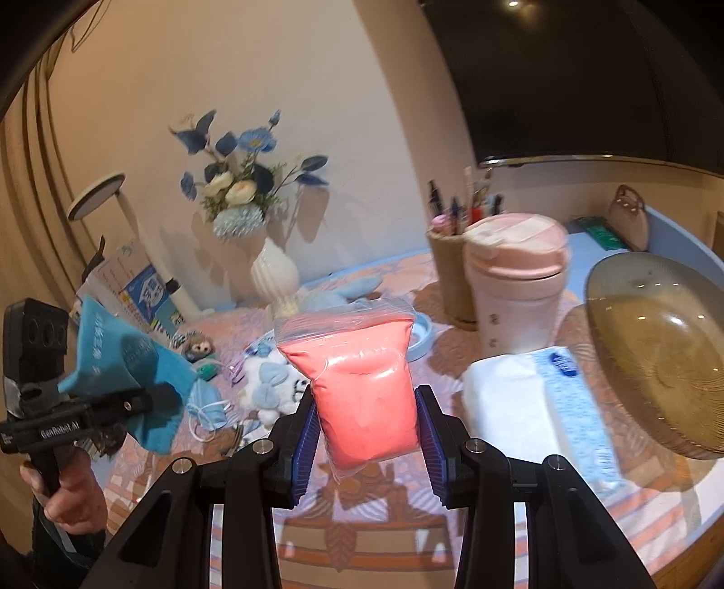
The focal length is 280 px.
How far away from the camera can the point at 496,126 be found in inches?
11.66

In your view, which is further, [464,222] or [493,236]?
[464,222]

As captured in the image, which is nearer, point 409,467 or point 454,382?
point 409,467

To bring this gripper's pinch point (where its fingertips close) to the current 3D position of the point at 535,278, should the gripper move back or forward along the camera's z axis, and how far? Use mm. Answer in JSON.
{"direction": "forward", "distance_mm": 30}

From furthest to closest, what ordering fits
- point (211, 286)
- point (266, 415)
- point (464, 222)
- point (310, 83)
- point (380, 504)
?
point (211, 286), point (310, 83), point (266, 415), point (464, 222), point (380, 504)

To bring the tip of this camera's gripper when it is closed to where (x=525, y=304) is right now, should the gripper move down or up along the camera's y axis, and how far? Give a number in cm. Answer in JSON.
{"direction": "up", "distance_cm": 4.8}

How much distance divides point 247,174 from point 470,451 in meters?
0.50

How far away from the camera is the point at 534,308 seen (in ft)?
0.58

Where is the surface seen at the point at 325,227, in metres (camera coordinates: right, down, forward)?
(-0.080, -0.187, 0.536)

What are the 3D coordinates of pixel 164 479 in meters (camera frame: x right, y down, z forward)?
(-0.056, 0.044, 0.053)

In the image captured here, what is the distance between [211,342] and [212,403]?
166mm

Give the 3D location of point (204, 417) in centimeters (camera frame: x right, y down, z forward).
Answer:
(-21.5, 12.9, 31.6)

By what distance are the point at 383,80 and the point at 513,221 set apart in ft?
1.21

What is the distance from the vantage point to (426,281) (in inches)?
16.77

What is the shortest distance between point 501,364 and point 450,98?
443mm

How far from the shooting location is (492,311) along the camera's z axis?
201 millimetres

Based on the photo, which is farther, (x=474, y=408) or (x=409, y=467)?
(x=409, y=467)

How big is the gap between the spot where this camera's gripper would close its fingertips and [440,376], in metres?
0.17

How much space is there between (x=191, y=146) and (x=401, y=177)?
1.269 ft

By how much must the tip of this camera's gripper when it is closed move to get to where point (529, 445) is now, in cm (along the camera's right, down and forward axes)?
(10.5, 4.4, 1.6)

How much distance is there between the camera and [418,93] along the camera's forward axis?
13.87 inches

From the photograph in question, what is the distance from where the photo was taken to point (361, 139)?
41.8cm

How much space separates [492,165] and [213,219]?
535mm

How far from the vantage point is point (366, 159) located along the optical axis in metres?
0.44

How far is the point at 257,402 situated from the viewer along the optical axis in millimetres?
278

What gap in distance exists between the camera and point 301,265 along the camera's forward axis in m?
0.59

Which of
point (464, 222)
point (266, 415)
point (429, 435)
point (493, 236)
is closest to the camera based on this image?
point (429, 435)
